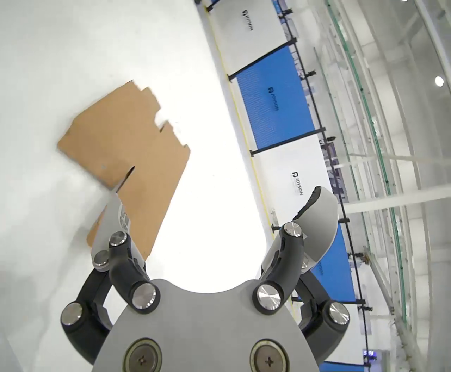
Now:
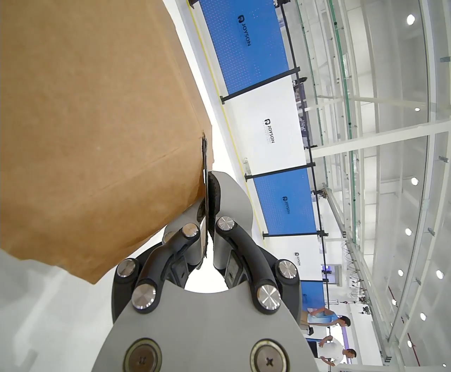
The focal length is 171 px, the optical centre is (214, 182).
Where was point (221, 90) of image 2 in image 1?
[251, 145]
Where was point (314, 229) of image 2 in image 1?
[353, 297]
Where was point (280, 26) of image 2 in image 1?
[305, 95]
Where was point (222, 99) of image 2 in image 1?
[252, 153]
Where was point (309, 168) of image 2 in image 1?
[343, 224]
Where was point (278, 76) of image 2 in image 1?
[304, 135]
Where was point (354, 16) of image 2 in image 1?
[381, 82]
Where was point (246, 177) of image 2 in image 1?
[273, 228]
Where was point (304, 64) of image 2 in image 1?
[333, 125]
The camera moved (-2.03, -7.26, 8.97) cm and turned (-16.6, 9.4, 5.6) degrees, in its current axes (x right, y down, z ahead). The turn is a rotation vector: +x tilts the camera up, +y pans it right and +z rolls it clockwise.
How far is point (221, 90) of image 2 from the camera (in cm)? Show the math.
Match in image 1: (251, 145)
Lens distortion: small
Without the rotation = (251, 145) rotated by (16.6, -9.4, -5.6) degrees = (218, 87)
Parallax in x = 218 − 221 = -3 px, too small to triangulate
Depth by eye ≈ 277.4 cm
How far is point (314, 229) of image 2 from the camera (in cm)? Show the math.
Match in image 1: (353, 297)
Lens distortion: too large to triangulate
Depth by eye ≈ 332.5 cm
